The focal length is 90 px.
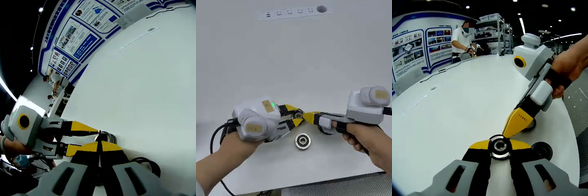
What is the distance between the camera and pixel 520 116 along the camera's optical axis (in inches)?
4.38

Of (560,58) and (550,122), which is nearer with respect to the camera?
(560,58)

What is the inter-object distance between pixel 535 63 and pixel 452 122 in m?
0.226

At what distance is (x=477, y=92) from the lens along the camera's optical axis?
1.031 ft

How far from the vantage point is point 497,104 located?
0.799 ft

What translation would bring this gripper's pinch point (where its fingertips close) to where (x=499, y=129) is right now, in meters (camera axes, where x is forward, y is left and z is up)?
(0.059, -0.004, -0.004)

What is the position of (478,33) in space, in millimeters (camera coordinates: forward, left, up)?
(2080, 391, 1942)

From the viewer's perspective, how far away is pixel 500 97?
0.885ft

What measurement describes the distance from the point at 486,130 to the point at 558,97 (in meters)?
0.165

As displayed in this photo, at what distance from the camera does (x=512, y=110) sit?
8.56 inches

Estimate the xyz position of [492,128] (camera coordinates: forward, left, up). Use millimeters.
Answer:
(176, -5, -65)

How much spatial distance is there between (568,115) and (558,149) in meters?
0.119

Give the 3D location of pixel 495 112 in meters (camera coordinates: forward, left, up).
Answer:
(0.217, -0.015, -0.037)

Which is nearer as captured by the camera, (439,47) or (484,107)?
(484,107)

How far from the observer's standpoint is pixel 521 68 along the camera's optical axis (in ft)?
0.540

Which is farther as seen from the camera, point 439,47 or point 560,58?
point 439,47

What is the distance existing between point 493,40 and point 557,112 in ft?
9.278

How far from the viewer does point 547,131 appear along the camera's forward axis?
0.473 ft

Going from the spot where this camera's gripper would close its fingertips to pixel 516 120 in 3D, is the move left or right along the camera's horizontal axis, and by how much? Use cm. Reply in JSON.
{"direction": "right", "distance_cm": 2.2}

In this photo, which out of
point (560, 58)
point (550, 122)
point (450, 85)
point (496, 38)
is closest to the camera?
point (560, 58)

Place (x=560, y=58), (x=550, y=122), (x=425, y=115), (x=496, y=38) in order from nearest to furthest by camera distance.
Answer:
(x=560, y=58)
(x=550, y=122)
(x=425, y=115)
(x=496, y=38)

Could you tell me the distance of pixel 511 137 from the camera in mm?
151

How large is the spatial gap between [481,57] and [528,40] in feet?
4.218

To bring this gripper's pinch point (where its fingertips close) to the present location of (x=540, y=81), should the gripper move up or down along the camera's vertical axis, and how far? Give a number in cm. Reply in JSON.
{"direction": "up", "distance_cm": 8.5}

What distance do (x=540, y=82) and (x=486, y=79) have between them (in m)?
0.324

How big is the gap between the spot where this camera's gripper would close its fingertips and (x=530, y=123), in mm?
95

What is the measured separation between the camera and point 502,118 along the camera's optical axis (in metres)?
0.197
